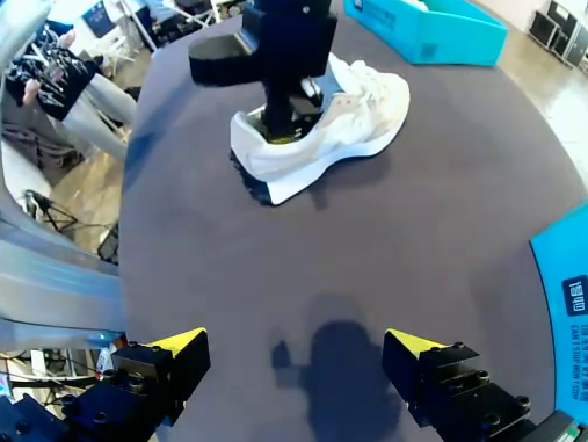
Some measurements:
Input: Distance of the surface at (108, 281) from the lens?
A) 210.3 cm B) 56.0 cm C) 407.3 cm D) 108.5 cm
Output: B) 56.0 cm
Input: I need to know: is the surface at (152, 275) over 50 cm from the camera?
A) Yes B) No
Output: B) No
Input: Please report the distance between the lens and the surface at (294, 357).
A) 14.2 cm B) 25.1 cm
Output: B) 25.1 cm
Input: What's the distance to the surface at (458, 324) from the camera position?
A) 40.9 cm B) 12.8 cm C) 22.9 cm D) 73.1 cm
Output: C) 22.9 cm
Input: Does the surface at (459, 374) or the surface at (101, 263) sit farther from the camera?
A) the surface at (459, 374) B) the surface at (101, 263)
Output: B) the surface at (101, 263)
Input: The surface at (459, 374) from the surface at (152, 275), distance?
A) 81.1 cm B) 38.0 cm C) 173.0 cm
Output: B) 38.0 cm
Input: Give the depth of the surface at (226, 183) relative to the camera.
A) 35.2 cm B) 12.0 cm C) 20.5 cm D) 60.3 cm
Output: A) 35.2 cm
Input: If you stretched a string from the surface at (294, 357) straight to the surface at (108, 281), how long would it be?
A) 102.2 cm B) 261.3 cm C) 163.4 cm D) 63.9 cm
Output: D) 63.9 cm
